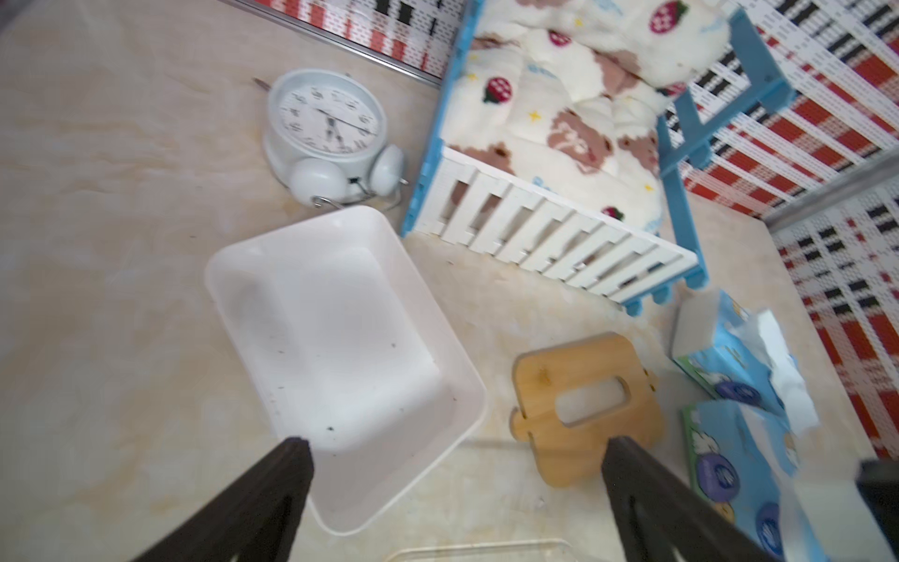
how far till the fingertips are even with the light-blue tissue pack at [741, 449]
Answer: approximately 14.5cm
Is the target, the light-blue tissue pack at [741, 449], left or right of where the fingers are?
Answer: right
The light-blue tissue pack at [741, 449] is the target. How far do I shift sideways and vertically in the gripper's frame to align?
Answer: right 28.6cm and down 19.7cm
